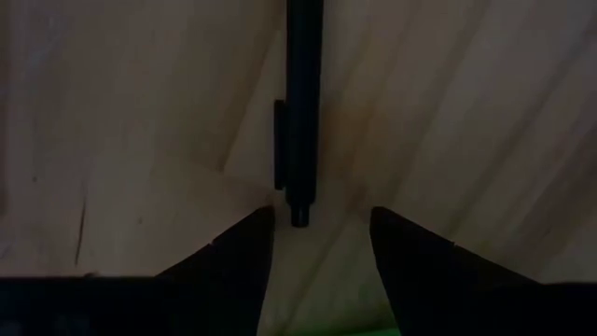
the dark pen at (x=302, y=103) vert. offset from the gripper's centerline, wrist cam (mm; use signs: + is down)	-44
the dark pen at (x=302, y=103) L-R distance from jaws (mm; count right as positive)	-9
